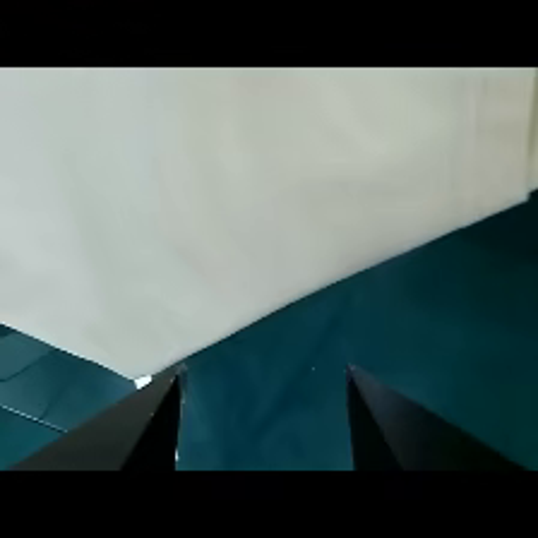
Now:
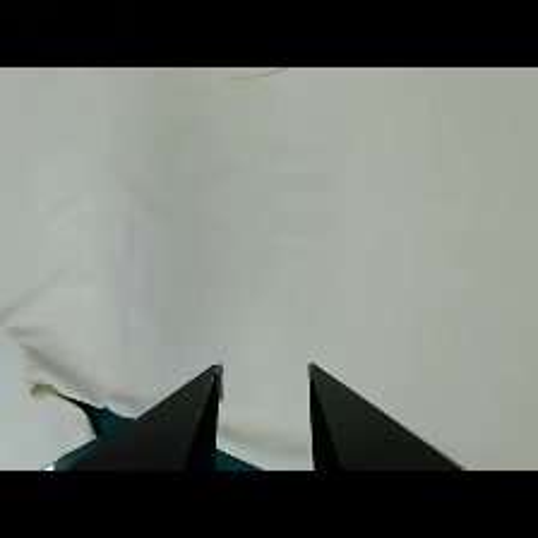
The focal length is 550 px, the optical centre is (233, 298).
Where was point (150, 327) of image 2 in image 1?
[16, 176]
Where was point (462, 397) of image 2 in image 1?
[445, 146]
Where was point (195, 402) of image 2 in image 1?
on the gripper
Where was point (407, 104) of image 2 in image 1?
out of view
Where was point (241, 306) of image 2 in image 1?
[104, 104]
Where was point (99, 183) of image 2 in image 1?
out of view
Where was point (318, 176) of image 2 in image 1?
out of view
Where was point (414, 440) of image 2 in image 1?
on the gripper
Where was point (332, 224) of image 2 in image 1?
out of view
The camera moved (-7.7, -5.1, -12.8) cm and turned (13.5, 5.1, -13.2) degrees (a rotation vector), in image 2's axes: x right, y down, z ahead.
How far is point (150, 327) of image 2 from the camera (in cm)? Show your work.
In image 1: (16, 176)
Lens distortion: small
Without the rotation = (16, 176) rotated by (-13.5, -5.1, 13.2) degrees = (-14, 253)
Disparity in x = -14 - 150 = -164 px
Pixels from centre = -14 - 233 = -247 px
Depth = (focal length · move right - pixels from centre · move ahead) / disparity = (550 · (-7.7) - (-247) · (-12.8)) / (-164) = (-4235 - 3161.6) / (-164) = -7396.6 / (-164) = 45.1 cm
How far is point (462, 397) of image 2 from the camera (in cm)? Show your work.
In image 1: (445, 146)
Lens distortion: small
Without the rotation = (445, 146) rotated by (-13.5, -5.1, 13.2) degrees = (399, 324)
Disparity in y = 324 - 397 = -73 px
Pixels from centre = 324 - 298 = 26 px
Depth = (focal length · move down - pixels from centre · move ahead) / disparity = (550 · (-5.1) - 26 · (-12.8)) / (-73) = (-2805 - (-332.8)) / (-73) = -2472.2 / (-73) = 33.9 cm
